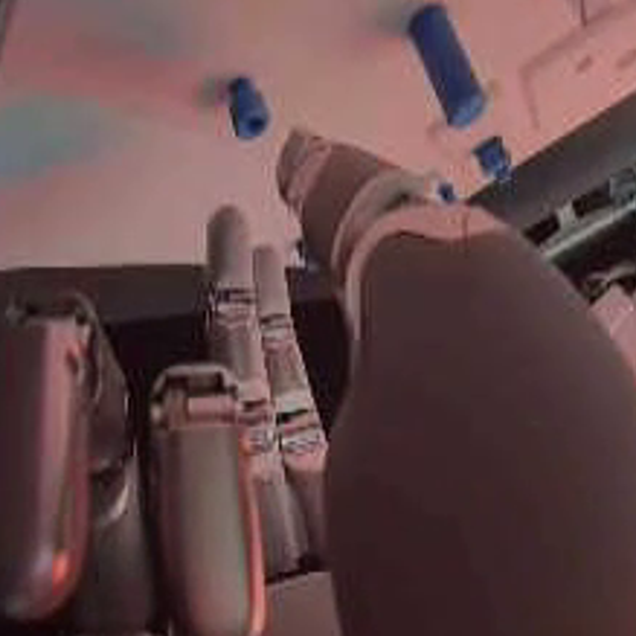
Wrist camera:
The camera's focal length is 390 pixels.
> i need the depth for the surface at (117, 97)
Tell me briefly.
Close to 0.116 m.
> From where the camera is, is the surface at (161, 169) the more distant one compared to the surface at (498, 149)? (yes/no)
no
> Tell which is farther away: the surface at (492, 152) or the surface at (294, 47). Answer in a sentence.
The surface at (492, 152) is further.
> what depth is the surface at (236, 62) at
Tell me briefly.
Roughly 0.124 m from the viewpoint.
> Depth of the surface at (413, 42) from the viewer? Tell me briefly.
0.130 m from the camera.
